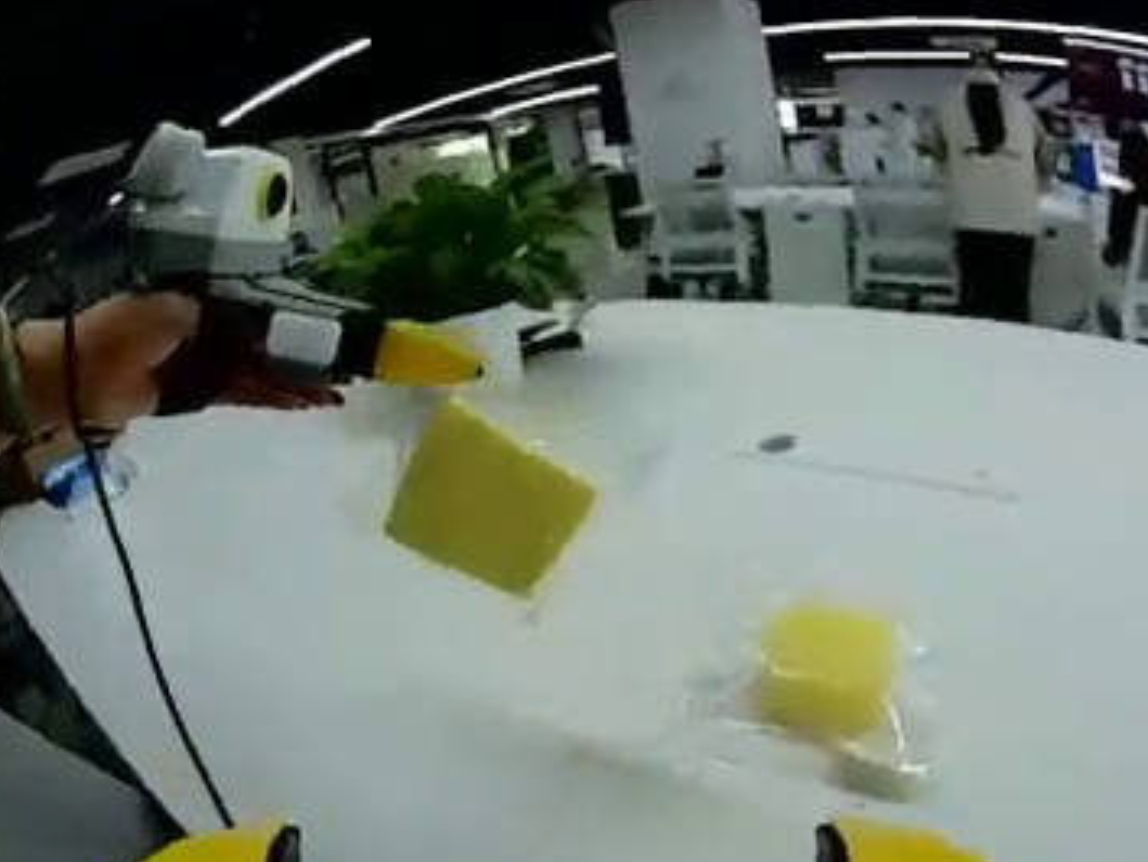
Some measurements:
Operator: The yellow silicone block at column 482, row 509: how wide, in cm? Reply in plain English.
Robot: A grasp on the yellow silicone block at column 482, row 509 requires a jaw opening of about 8.5 cm.
